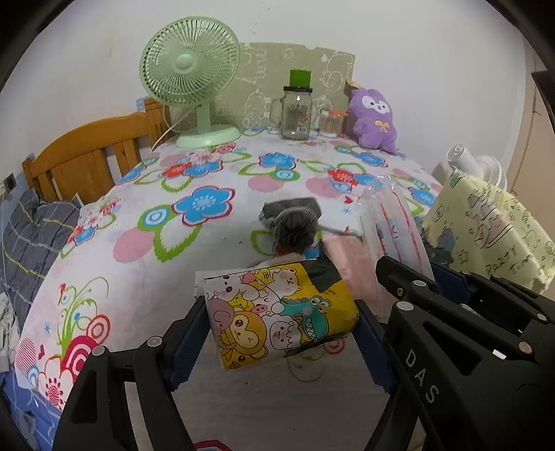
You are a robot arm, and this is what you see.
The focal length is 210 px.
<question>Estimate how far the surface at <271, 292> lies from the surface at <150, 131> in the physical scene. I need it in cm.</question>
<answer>Roughly 68.4 centimetres.</answer>
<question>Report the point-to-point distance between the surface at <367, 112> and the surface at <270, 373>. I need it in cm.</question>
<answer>Roughly 62.0 centimetres.</answer>
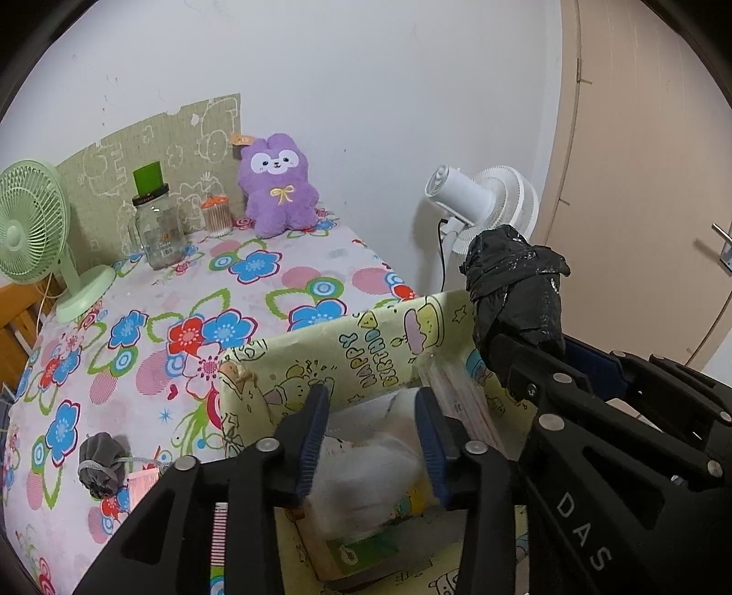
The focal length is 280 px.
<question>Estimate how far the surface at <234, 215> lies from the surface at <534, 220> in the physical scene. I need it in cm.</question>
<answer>Roughly 67.5 centimetres.</answer>
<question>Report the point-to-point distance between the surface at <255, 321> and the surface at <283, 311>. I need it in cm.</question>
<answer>Roughly 3.6 centimetres.</answer>
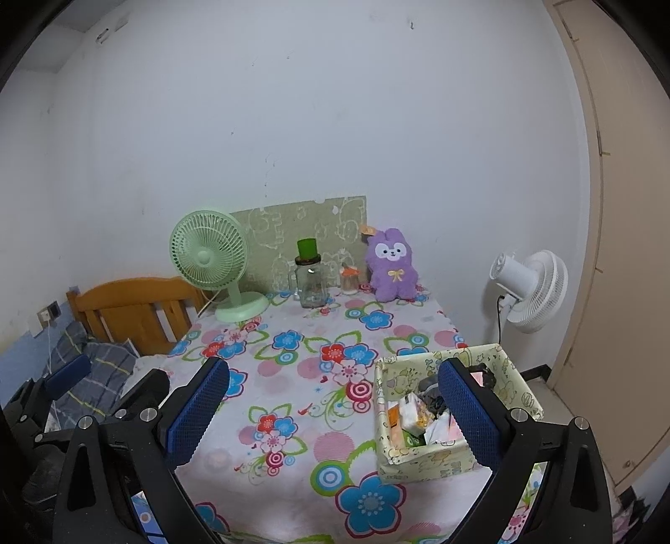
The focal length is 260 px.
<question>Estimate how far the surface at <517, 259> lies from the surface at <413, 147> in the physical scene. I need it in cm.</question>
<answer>Roughly 58.9 centimetres.</answer>
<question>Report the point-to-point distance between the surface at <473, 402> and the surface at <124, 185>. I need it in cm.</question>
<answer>Roughly 113.2 centimetres.</answer>
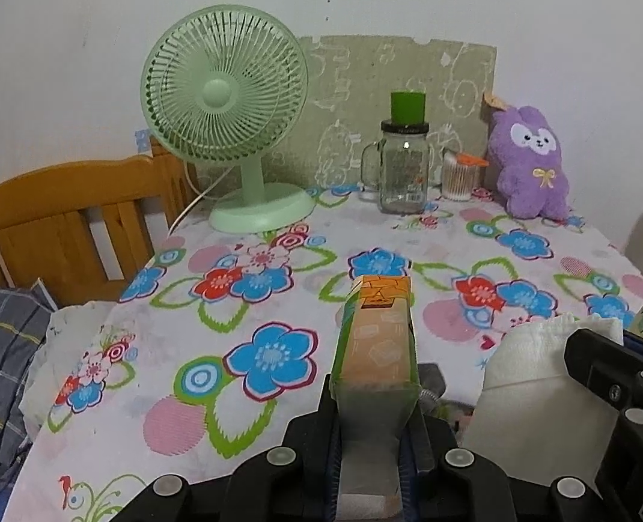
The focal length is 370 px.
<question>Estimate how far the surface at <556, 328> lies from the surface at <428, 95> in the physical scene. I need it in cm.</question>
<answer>Roughly 59.4 centimetres.</answer>
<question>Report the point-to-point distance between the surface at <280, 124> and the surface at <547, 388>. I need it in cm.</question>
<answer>Roughly 43.5 centimetres.</answer>
